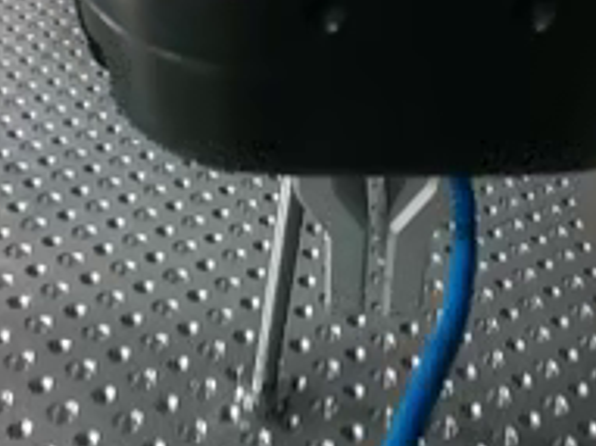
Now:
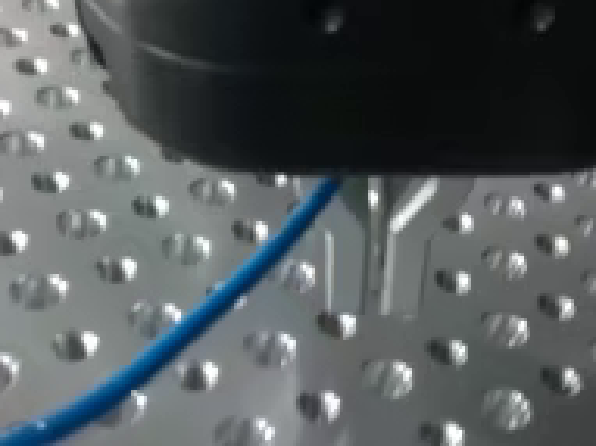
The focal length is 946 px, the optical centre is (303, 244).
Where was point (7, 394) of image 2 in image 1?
out of view
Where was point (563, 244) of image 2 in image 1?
out of view
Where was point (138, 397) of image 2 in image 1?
out of view
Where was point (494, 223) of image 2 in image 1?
out of view
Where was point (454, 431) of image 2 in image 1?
out of view
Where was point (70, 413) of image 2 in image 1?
out of view
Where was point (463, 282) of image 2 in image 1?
out of view
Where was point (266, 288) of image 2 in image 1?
out of view
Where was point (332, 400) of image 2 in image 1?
out of view
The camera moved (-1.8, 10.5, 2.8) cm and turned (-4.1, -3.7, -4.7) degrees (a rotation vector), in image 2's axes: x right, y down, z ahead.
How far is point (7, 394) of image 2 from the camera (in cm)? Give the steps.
Match in image 1: out of view, so can't triangulate
Estimated depth ≈ 14.1 cm
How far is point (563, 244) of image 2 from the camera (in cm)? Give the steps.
Match in image 1: out of view, so can't triangulate
Estimated depth ≈ 19.7 cm
